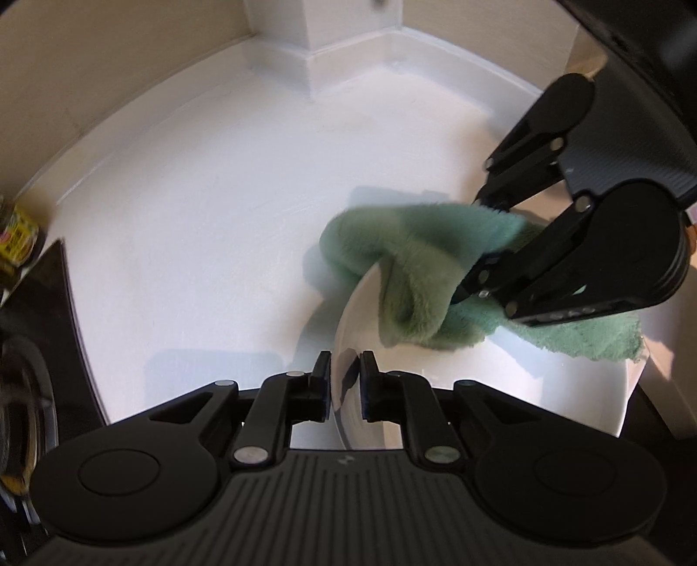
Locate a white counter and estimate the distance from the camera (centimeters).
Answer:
[209, 227], 24.3 centimeters

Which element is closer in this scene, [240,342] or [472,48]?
[240,342]

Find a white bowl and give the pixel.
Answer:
[500,383]

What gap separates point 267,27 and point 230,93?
0.108m

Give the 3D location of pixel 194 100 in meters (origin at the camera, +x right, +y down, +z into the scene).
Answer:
(-0.203, -0.241, 0.340)

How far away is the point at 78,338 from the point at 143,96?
39.2 cm

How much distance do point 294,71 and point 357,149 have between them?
0.176 m

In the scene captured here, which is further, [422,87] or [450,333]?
[422,87]

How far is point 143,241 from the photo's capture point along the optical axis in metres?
0.244

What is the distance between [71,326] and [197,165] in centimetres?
19.5

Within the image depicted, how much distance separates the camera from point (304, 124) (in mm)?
301

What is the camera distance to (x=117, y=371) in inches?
7.58

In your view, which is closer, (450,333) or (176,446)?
(176,446)

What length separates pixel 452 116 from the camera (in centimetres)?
30.8

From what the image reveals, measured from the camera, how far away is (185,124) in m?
0.316

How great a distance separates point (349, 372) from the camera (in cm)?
14.1

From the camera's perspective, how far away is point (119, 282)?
22.7cm

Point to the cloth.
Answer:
(417, 270)

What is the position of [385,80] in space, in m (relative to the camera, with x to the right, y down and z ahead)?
(0.039, -0.242, 0.332)

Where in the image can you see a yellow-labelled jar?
(15, 235)

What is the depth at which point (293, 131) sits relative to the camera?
0.975 ft
